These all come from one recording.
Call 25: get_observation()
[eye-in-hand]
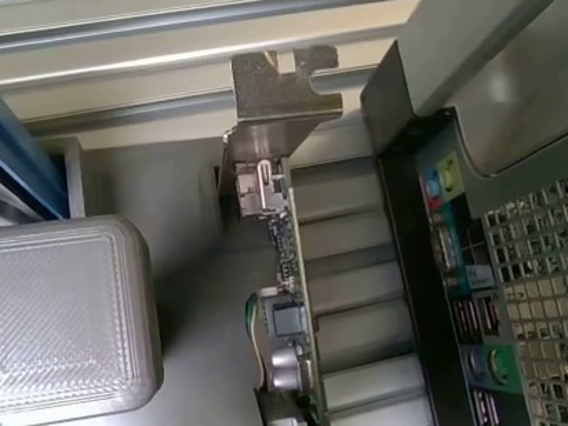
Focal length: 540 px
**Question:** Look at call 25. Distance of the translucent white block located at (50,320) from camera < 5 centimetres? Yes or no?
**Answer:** No.

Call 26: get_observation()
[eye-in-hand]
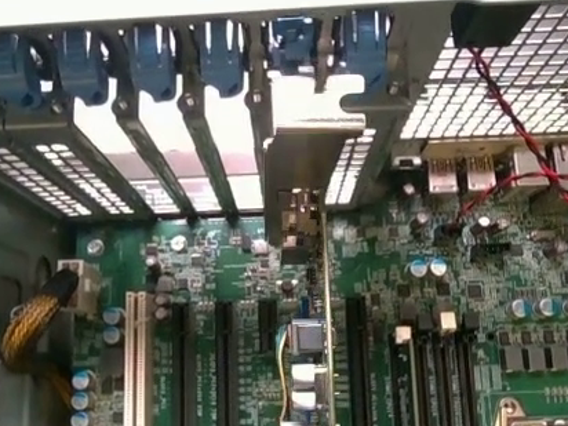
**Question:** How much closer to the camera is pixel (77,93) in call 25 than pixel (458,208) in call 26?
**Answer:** 3.7 centimetres.

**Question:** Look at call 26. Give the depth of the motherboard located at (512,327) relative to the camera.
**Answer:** 25.3 centimetres.

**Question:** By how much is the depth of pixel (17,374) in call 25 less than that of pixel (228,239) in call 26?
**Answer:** 19.4 centimetres.

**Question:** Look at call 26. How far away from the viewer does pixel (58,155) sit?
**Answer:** 18.7 centimetres.

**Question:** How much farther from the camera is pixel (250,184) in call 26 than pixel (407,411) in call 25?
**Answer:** 5.1 centimetres.

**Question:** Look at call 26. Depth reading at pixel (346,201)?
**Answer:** 25.4 centimetres.

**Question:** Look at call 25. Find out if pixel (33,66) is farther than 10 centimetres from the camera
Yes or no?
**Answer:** Yes.

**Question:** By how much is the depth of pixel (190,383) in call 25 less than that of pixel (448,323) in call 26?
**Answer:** 3.1 centimetres.

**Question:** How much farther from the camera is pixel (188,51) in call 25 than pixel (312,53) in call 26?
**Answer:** 7.7 centimetres.

